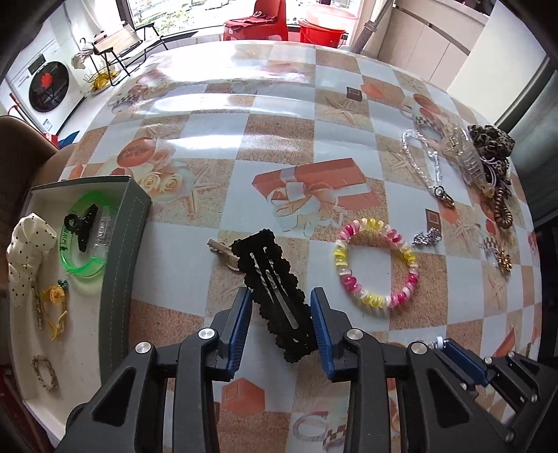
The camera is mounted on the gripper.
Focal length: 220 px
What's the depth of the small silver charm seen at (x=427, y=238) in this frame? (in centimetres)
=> Approximately 15.7 cm.
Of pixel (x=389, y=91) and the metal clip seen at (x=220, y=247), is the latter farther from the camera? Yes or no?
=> No
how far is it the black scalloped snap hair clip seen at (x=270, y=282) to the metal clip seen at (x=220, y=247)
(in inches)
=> Just about 1.8 in.
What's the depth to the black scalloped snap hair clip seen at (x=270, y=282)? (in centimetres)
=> Close to 12.3 cm.
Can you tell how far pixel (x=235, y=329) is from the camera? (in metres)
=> The depth is 0.081 m.
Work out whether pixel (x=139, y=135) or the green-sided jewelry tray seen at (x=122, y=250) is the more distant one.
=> Pixel (x=139, y=135).
